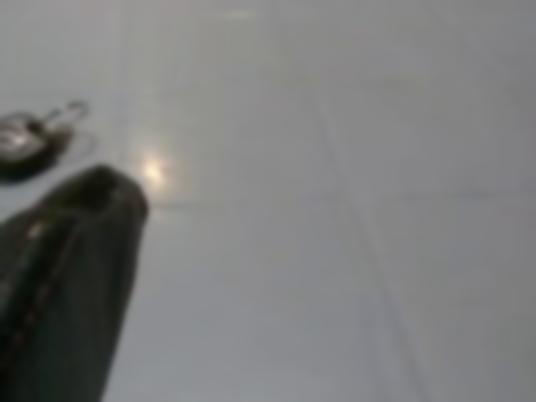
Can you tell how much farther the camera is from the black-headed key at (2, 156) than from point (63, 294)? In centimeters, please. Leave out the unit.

24.4

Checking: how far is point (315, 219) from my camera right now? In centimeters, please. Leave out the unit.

28.6

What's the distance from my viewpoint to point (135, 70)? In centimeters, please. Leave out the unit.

41.2

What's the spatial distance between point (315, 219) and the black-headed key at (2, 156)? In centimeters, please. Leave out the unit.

15.3

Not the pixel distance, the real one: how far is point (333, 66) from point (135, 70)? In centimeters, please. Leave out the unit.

12.5

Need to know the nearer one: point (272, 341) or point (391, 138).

point (272, 341)

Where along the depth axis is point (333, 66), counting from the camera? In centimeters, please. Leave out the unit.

40.3

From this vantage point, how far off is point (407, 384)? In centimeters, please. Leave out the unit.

21.5

